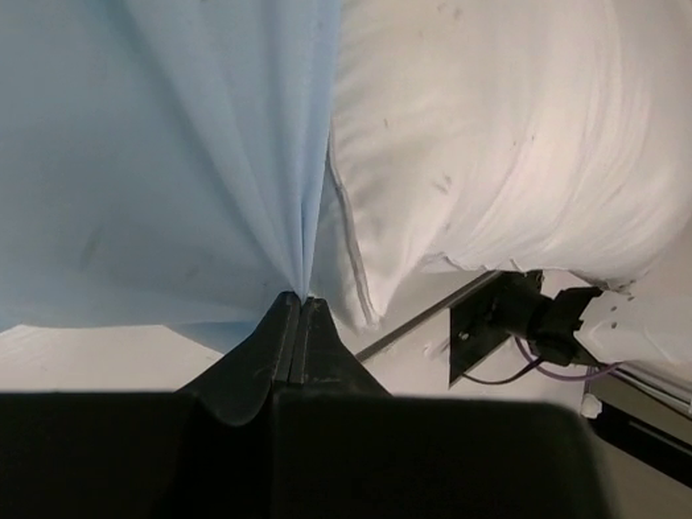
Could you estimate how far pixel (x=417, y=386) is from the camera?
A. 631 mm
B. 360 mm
A. 631 mm
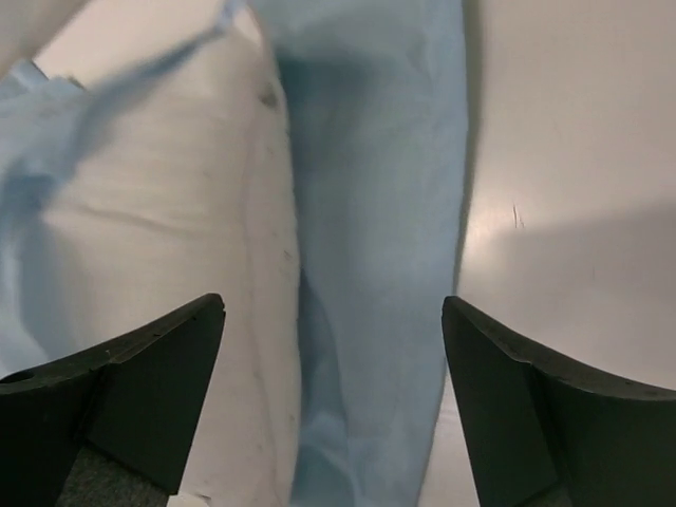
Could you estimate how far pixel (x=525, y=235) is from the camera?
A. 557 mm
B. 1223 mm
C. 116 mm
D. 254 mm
D. 254 mm
